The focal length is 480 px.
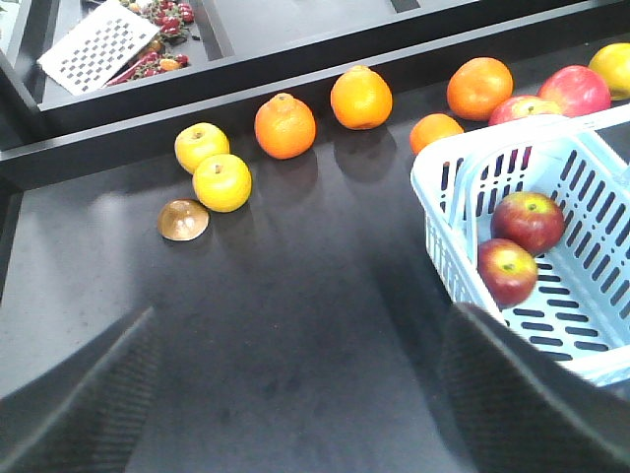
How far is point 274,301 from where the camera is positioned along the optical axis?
59.9cm

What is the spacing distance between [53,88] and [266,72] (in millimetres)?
439

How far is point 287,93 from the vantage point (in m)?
0.775

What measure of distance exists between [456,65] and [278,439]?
64.0 centimetres

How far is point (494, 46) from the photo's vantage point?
806 mm

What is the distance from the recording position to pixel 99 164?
785mm

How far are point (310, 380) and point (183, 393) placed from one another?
140 mm

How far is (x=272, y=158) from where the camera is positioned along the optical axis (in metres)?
0.765

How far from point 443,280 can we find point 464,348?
0.478 metres

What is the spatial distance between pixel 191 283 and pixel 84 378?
0.559 meters

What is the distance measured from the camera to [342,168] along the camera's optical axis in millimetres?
731

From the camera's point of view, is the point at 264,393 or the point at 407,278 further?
the point at 407,278

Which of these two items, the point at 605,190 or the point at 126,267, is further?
the point at 126,267

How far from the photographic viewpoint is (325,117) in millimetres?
812

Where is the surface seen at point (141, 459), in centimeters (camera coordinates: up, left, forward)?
(-24.7, 16.4, 49.8)

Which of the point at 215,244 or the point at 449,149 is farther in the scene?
the point at 215,244

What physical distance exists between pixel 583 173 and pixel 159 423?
0.519 metres

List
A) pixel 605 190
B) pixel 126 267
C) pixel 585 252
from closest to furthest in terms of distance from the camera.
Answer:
pixel 605 190 → pixel 585 252 → pixel 126 267

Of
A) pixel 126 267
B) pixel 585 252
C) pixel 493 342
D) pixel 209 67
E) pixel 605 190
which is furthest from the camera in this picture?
pixel 209 67

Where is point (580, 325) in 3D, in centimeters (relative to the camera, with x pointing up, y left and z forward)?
(-11.8, -29.8, 52.9)

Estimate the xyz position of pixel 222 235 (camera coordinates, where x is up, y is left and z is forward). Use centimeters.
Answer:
(-2.7, 11.1, 67.7)

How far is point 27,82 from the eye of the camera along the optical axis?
942 millimetres

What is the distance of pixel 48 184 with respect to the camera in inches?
31.02
